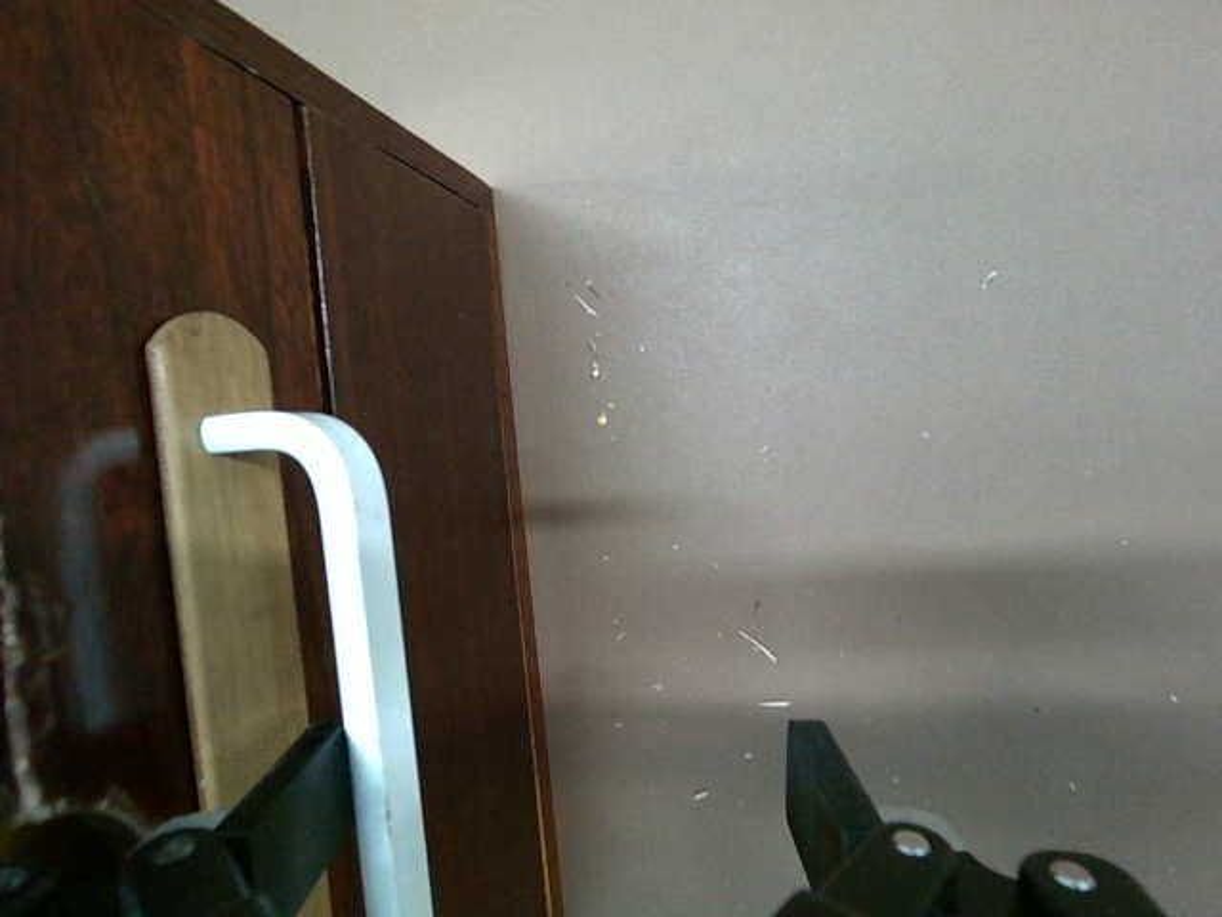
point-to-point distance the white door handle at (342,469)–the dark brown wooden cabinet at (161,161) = 6.7 cm.
